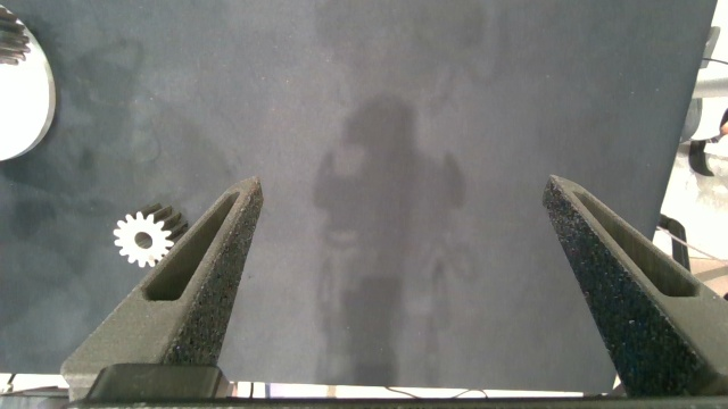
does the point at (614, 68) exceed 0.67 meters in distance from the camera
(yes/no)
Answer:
no
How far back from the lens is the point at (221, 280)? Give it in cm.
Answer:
~9.1 centimeters
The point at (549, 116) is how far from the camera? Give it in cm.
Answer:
~31.6 centimeters
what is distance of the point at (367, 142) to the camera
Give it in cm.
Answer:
~32.2 centimeters
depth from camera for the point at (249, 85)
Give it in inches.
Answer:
~12.2 inches
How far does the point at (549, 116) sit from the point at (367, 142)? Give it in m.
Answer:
~0.158 meters
